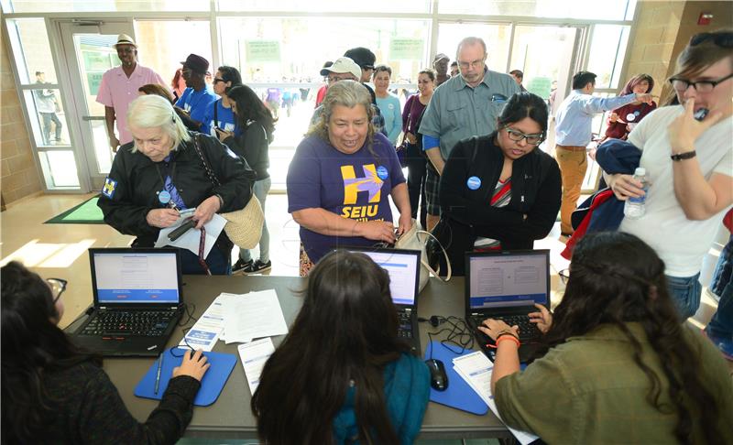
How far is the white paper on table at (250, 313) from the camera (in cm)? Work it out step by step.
Opposite edges: (223, 326), (287, 326)
Physical span: about 24.0 cm
Span in pixels = 287 - 223 = 64 px
Focal length: about 390 px
Depth = focal length * physical span / span in pixels = 390 * 24.0 / 64 = 146.2 cm
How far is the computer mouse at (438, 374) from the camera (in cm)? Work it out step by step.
Opposite edges: (434, 358), (441, 391)
Physical span: about 10.2 cm
Span in pixels = sqrt((441 - 434)^2 + (391 - 358)^2) = 34 px
Depth = focal length * physical span / span in pixels = 390 * 10.2 / 34 = 117.0 cm
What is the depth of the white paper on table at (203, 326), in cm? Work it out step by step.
Opposite edges: (225, 294), (186, 347)
Physical span: about 23.5 cm
Span in pixels = sqrt((225 - 186)^2 + (347 - 294)^2) = 66 px
Depth = focal length * physical span / span in pixels = 390 * 23.5 / 66 = 138.9 cm
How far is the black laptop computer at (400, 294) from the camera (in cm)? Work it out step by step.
Opposite edges: (355, 249), (419, 354)
Physical span: about 45.6 cm
Span in pixels = sqrt((419 - 355)^2 + (354 - 249)^2) = 123 px
Depth = focal length * physical span / span in pixels = 390 * 45.6 / 123 = 144.6 cm
